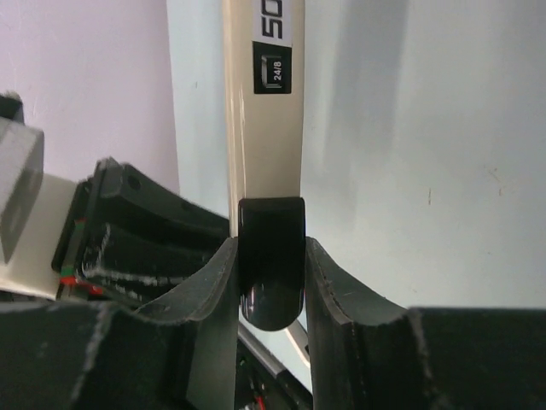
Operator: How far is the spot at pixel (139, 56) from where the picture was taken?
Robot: 0.565 metres
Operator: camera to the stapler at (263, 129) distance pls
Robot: 0.129 metres
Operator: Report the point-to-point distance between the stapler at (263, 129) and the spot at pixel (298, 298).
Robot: 0.070 metres
